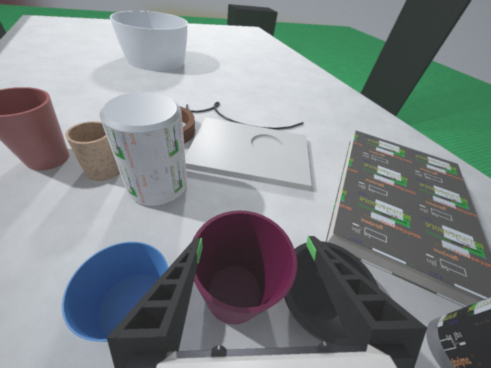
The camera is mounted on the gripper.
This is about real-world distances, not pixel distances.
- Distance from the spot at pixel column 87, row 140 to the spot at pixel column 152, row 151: 5 inches
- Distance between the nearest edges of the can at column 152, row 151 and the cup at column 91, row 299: 3 inches
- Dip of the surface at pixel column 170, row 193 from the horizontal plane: 90°
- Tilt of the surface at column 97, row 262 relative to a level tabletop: 81°
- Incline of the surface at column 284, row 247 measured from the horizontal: 81°
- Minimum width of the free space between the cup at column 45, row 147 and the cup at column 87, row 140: 1 inch
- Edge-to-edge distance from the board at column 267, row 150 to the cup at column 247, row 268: 5 inches
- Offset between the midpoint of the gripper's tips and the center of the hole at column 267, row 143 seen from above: 9 inches
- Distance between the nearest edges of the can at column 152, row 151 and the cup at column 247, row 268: 4 inches
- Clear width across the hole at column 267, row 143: 2 inches
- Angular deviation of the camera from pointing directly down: 45°
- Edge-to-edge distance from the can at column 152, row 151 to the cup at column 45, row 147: 3 inches
